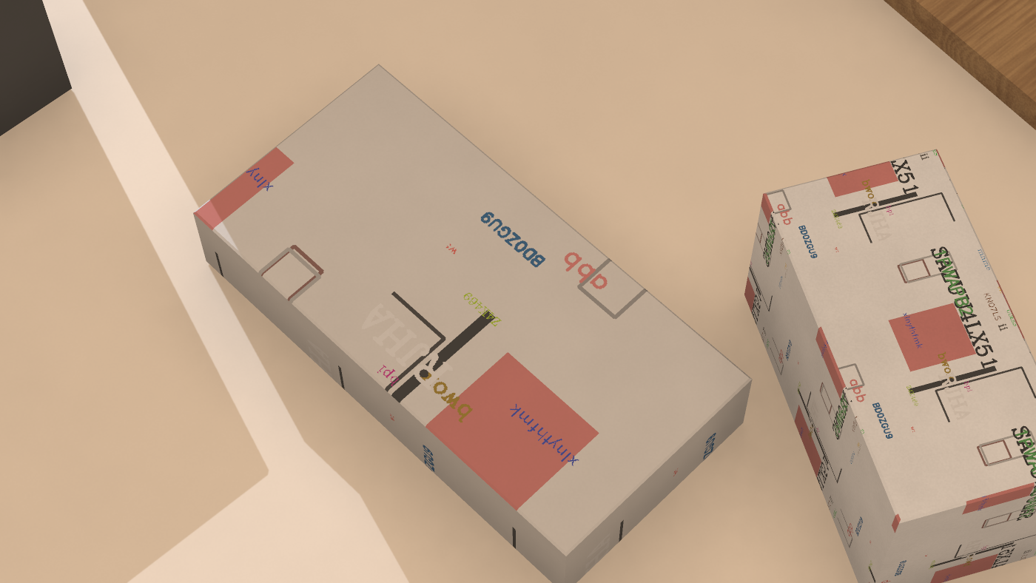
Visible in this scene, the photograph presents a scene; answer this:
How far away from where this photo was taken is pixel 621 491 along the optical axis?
0.690 metres

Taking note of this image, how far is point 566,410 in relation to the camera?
0.704 m

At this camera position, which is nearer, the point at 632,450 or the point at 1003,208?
the point at 632,450

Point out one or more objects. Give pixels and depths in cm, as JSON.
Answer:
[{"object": "box", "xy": [473, 323], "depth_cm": 72.1}]

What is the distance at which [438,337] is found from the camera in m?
0.718

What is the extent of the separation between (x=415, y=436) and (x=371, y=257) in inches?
2.59

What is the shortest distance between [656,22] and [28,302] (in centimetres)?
26.6

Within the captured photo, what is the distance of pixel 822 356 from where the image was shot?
683 mm

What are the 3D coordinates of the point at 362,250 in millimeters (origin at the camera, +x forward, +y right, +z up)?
(735, -55, 14)

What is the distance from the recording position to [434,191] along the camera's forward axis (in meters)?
0.746

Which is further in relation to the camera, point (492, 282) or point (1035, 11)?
point (1035, 11)

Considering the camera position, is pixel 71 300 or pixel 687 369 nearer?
pixel 687 369

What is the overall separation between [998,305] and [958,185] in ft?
0.384

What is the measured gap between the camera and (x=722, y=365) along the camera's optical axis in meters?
0.712

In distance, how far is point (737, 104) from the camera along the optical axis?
80.8 centimetres

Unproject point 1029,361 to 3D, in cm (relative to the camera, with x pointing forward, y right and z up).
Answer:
(67.2, 16.5, -2.3)

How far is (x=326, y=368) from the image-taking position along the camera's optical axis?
29.42 inches

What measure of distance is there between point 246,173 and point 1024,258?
11.34 inches
